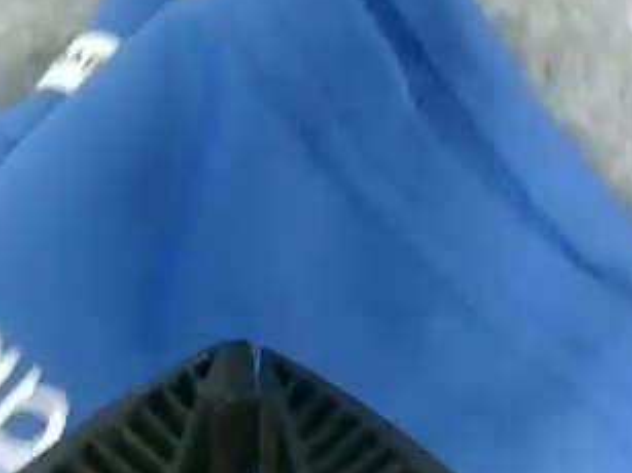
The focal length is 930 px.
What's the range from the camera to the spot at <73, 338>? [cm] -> 15.4 cm
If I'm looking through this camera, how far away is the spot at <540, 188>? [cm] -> 16.9 cm
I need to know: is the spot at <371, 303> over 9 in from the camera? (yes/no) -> no
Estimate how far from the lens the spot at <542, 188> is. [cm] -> 16.9 cm
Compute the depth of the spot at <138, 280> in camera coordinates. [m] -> 0.153 m
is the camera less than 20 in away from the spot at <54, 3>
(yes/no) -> yes
